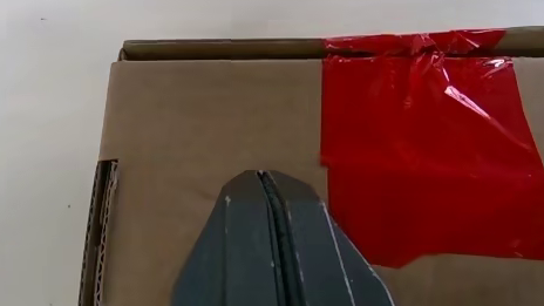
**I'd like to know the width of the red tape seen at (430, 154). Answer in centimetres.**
4.7

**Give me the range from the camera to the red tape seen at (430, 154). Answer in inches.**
3.9

